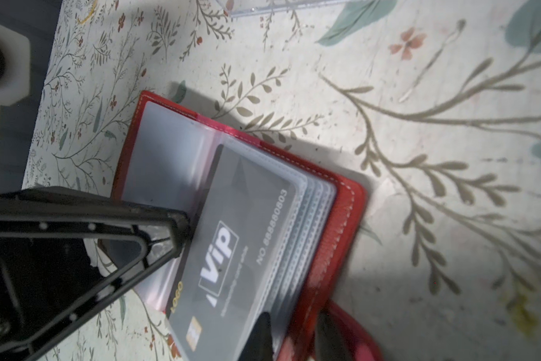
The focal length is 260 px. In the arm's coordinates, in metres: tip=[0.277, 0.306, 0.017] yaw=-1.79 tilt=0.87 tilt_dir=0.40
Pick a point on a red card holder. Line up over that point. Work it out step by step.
Red card holder: pixel (344, 220)
Going straight down, the gripper lands at: (298, 328)
Gap right in the image: about 0.019 m
Gap up in the image: about 0.036 m
Image right, in the arm's axes = (cos(yaw), sin(yaw)) = (cos(-1.79), sin(-1.79)) = (-0.217, -0.976)
Image up, in the arm's axes = (-sin(yaw), cos(yaw)) = (0.976, -0.217)
Move = gap right * image right + gap up * image up = 0.019 * (-0.217, -0.976) + 0.036 * (0.976, -0.217) = (0.031, -0.026) m
Goal = tip + move = (0.277, 0.306) + (0.031, -0.026) = (0.308, 0.280) m
Distance to move = sqrt(0.031^2 + (-0.026)^2) = 0.040 m
Lined up before moving (within 0.02 m)? 0.040 >= 0.02, so no
